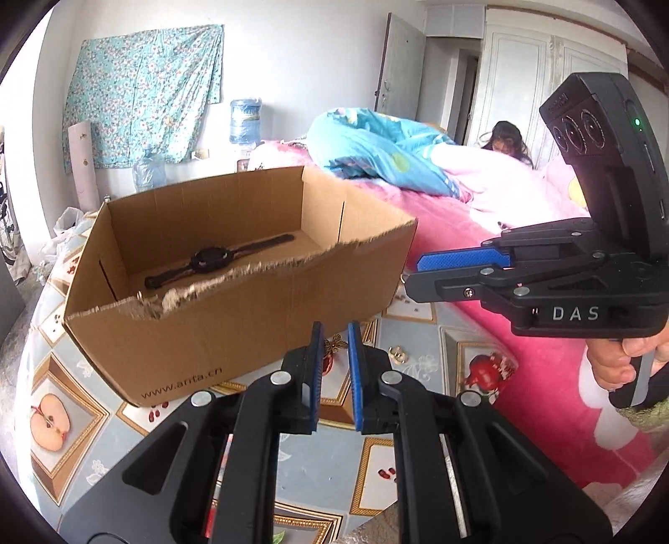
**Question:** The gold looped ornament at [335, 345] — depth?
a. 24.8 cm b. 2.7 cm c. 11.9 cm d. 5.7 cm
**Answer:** a

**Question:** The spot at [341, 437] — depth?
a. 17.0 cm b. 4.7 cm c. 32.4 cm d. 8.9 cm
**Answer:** a

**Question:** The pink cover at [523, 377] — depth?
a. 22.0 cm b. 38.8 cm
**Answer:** a

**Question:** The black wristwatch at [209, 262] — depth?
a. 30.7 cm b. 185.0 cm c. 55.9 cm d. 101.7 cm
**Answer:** a

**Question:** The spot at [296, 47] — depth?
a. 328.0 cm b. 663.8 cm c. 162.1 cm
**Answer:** c

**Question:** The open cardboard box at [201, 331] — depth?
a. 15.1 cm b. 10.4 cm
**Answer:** a

